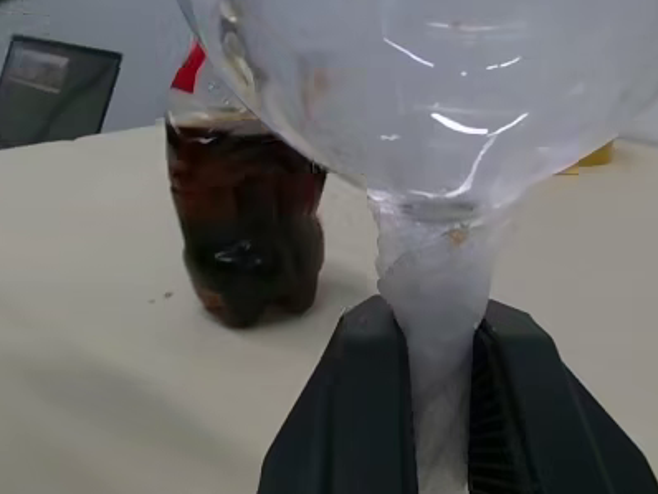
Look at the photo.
[request] please estimate depth for the point at column 468, row 395
[reply] ~8cm.
[request] camera to the point at column 610, row 432 distance pls
[reply] ~7cm.
[request] Let me check the distance from the point at column 174, row 154 to the point at column 395, row 304.
[reply] ~19cm.
[request] Which is the more distant of the point at column 395, row 304 and the point at column 174, row 154?
[reply] The point at column 174, row 154.
[request] How far is the point at column 478, row 446 from where the picture was taken?
[reply] ~8cm.
[request] Say the depth of the point at column 546, row 410.
[reply] ~7cm.
